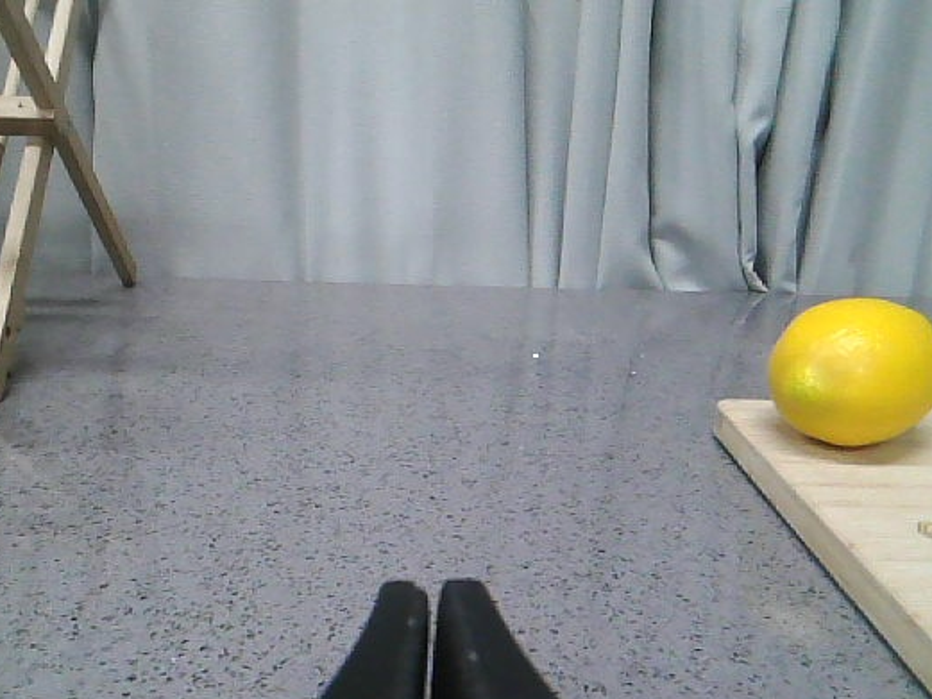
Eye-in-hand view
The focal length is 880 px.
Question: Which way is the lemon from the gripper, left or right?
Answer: right

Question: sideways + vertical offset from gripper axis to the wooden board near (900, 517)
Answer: right: 17.7 cm, down: 8.8 cm

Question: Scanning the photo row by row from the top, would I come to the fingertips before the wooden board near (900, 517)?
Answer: no

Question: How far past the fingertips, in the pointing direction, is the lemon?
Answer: roughly 24.3 cm

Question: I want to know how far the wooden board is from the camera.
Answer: roughly 33.2 cm

